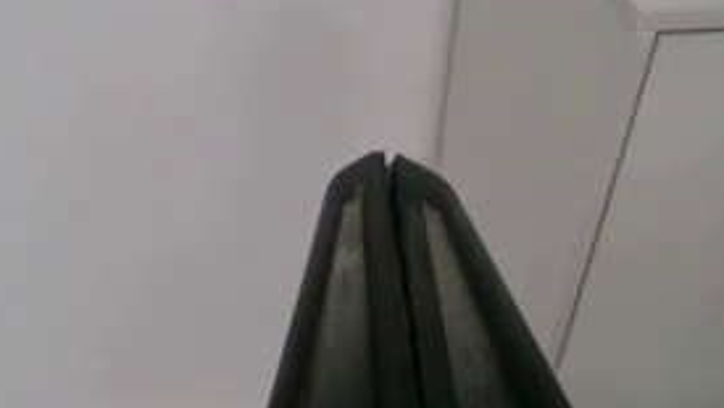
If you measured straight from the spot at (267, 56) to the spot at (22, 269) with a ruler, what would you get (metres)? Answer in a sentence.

Taking depth into account, the spot at (267, 56) and the spot at (22, 269) are 0.329 metres apart.

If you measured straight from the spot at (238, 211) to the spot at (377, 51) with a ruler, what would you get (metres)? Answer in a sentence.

Taking depth into account, the spot at (238, 211) and the spot at (377, 51) are 0.207 metres apart.

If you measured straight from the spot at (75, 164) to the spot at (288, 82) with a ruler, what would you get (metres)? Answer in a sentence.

Taking depth into account, the spot at (75, 164) and the spot at (288, 82) are 0.204 metres apart.

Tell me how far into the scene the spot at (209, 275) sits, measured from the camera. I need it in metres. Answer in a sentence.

Along the camera's viewing axis, the spot at (209, 275) is 0.859 metres out.

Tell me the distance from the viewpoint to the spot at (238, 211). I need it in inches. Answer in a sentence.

The range from the camera to the spot at (238, 211) is 32.1 inches.

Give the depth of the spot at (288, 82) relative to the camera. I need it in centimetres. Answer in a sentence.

The z-distance from the camera to the spot at (288, 82) is 73.4 centimetres.

